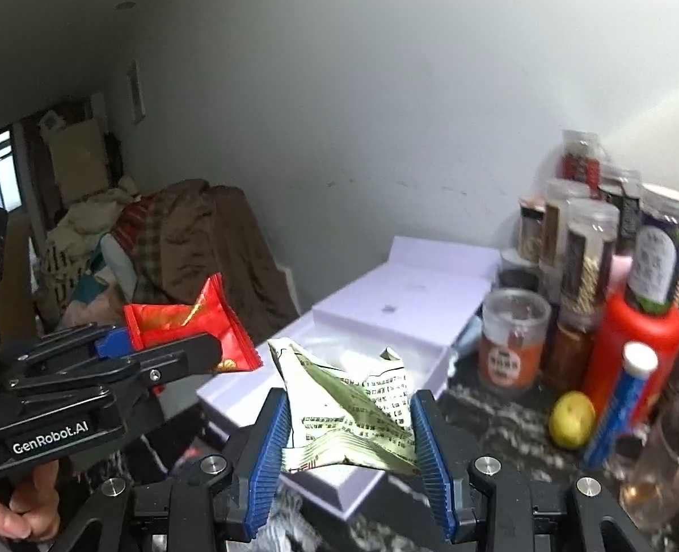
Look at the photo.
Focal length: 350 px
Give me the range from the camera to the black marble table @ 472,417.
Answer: Roughly 14.3 in.
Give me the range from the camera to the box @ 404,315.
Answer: Roughly 18.7 in.
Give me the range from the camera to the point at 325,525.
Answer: Roughly 10.4 in.
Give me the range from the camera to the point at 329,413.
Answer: Roughly 4.3 in.
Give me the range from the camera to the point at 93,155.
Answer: Roughly 89.4 in.
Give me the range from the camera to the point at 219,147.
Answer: Roughly 44.5 in.
